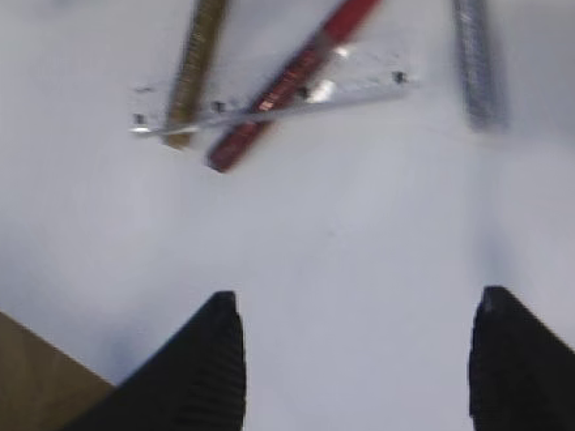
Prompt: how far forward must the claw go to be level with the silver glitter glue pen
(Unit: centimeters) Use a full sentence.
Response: Along the gripper's pointing direction, the silver glitter glue pen lies ahead of the fingertips by 18.0 centimetres.

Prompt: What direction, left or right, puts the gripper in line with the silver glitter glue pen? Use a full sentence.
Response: With respect to the fingers, the silver glitter glue pen is located on the right.

